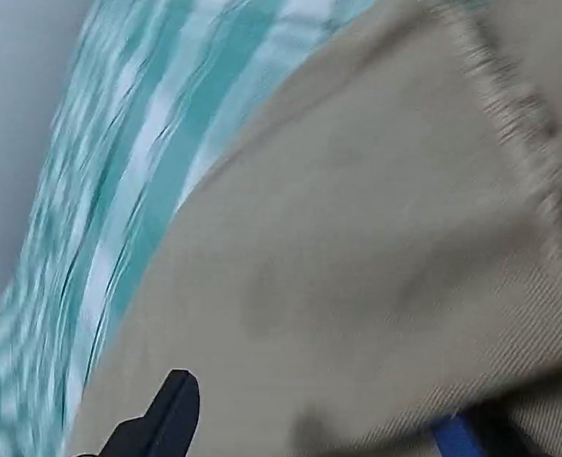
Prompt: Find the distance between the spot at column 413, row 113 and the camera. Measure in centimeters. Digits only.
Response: 12.8

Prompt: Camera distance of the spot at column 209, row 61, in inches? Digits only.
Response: 12.5

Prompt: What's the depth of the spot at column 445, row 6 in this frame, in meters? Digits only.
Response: 0.124

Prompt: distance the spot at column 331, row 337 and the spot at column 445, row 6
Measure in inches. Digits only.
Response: 4.5

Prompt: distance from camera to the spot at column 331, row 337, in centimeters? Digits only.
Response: 13.8

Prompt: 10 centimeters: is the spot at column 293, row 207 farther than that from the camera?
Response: yep

